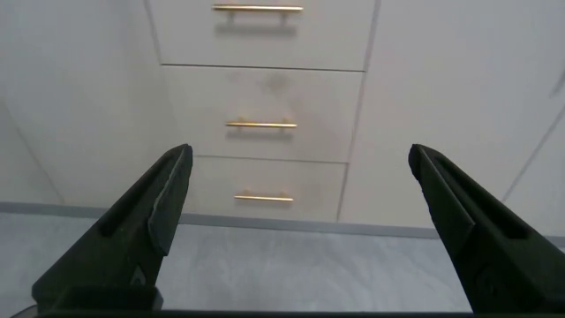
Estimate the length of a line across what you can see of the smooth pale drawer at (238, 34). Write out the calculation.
Actual span: about 39.7 cm
Edge pixels: (156, 34), (368, 34)
Span in pixels = 368 - 156 = 212 px
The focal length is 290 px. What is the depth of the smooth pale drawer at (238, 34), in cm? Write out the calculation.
Depth = focal length * actual span / span in pixels = 290 * 39.7 / 212 = 54.3 cm
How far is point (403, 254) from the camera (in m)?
0.85
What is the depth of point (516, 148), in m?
0.65
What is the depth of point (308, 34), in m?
0.53
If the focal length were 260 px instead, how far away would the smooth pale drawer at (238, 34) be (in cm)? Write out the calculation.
Depth = focal length * actual span / span in pixels = 260 * 39.7 / 212 = 48.7 cm
